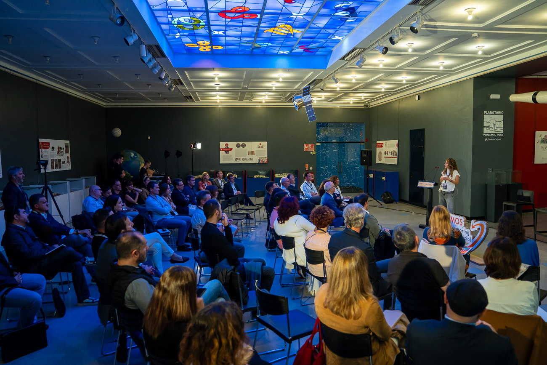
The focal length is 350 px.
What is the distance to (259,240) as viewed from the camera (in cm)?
710

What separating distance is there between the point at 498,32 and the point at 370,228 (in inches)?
165

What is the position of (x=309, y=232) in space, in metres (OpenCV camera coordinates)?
(0.42, 0.59, 4.16)

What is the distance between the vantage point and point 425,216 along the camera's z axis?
9469 mm

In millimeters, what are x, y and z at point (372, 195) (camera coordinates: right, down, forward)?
(3773, 499, 13352)

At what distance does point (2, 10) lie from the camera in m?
4.72

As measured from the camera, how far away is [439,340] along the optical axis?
174cm

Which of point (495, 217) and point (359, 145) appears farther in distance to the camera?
point (359, 145)

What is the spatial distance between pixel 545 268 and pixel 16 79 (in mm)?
10639

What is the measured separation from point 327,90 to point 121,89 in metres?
6.41

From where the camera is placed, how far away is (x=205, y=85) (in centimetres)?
1025

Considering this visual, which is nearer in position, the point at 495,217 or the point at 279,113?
the point at 495,217

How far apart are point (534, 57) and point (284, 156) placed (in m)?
8.89

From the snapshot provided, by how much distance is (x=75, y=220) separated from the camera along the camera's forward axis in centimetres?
542

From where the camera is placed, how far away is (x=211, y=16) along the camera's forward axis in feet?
19.1

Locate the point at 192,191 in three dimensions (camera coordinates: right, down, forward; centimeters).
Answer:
(-199, 23, 857)

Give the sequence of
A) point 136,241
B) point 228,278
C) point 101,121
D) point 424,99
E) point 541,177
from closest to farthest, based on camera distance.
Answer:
point 136,241, point 228,278, point 541,177, point 424,99, point 101,121

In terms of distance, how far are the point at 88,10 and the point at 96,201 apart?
3109 millimetres

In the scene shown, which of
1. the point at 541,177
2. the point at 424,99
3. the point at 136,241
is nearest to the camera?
the point at 136,241

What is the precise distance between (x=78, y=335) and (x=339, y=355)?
276 cm

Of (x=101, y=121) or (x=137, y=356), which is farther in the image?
(x=101, y=121)

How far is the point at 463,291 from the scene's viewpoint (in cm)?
174

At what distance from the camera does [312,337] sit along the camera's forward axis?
87.6 inches
